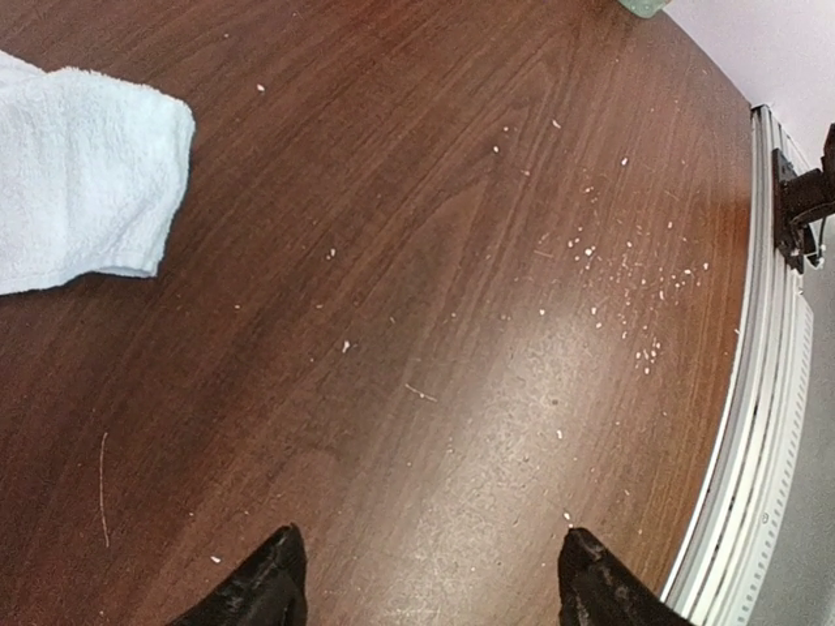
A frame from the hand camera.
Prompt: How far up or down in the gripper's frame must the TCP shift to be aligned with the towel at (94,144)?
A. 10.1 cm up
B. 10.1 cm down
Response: A

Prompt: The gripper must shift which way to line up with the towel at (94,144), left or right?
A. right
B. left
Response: B

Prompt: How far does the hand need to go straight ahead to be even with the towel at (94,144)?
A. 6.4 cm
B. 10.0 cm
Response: B

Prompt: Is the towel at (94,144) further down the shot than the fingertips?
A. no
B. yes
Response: A

